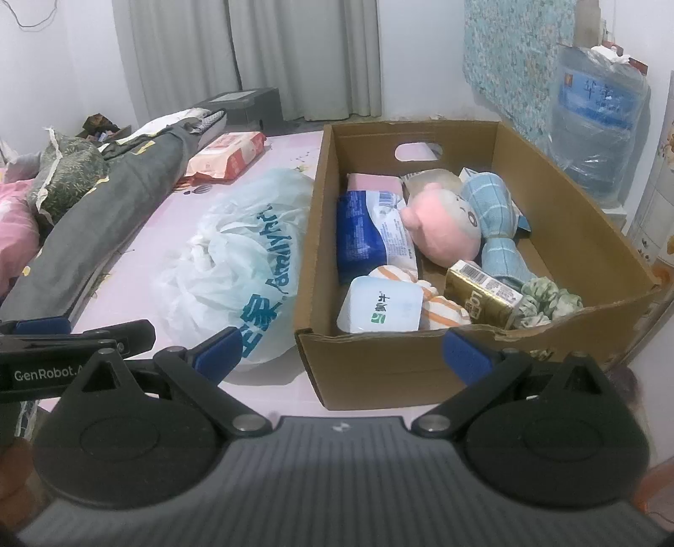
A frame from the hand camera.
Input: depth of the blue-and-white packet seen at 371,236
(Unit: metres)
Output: 0.335 m
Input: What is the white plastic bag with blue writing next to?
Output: The cardboard box
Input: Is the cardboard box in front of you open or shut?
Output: The cardboard box is open at the top.
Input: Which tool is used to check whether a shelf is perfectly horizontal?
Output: A spirit level
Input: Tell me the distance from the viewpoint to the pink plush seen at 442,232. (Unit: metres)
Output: 0.306 m
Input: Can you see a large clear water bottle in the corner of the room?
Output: Yes, there is a large clear water bottle in the corner.
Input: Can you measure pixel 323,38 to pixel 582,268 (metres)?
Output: 2.280 m
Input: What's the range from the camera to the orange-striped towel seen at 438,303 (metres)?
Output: 0.255 m
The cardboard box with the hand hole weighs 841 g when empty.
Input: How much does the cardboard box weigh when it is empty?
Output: The cardboard box weighs 841 g when empty.
